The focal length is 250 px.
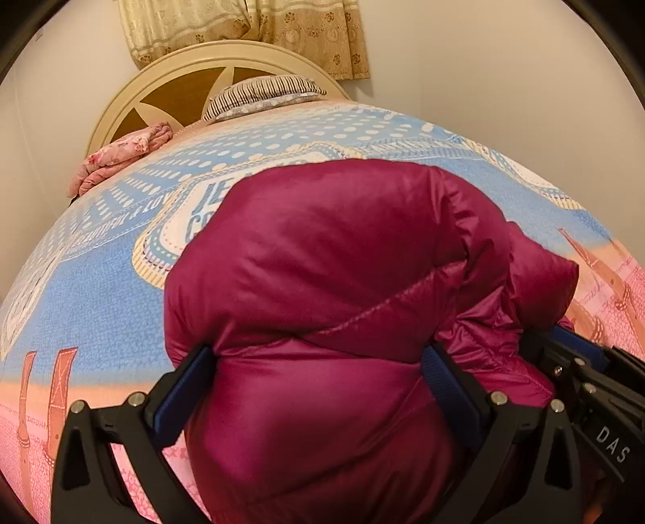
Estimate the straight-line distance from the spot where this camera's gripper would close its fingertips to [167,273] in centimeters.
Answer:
18.0

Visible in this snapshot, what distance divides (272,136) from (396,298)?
0.579 meters

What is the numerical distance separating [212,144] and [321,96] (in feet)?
2.316

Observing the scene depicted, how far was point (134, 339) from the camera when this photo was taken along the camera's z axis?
0.544 feet

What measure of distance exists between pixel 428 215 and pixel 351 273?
46 millimetres

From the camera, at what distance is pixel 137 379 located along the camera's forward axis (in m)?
0.138

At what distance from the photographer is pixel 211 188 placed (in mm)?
352

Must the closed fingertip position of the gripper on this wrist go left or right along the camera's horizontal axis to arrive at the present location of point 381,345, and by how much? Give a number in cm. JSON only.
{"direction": "right", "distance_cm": 3.0}

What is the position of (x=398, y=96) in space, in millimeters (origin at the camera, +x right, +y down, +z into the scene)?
(607, -1271, 1367)

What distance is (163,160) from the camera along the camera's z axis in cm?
62.2

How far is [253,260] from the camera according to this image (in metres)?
0.101

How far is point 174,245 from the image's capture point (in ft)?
0.835

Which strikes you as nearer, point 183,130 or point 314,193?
point 314,193

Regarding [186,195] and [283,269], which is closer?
[283,269]

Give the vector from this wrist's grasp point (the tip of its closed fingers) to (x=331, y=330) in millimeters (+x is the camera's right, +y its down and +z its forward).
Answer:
(7, -10, -27)

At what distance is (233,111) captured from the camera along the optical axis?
950 millimetres

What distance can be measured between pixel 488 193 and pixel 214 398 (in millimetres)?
365

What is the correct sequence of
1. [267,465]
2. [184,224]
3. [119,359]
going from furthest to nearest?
[184,224] > [119,359] > [267,465]

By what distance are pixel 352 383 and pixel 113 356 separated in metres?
0.202

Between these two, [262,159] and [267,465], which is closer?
[267,465]

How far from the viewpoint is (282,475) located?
7.5 centimetres

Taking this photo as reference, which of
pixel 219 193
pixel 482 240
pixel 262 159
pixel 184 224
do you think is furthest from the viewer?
pixel 262 159

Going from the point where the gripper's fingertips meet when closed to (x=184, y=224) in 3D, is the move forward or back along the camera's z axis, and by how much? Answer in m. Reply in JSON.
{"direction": "forward", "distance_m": 0.156}

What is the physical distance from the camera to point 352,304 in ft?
0.341

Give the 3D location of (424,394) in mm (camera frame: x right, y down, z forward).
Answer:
(50, 56, 94)

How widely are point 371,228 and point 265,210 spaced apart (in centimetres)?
4.7

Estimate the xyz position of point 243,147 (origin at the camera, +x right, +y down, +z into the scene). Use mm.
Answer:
(-166, -290, 500)
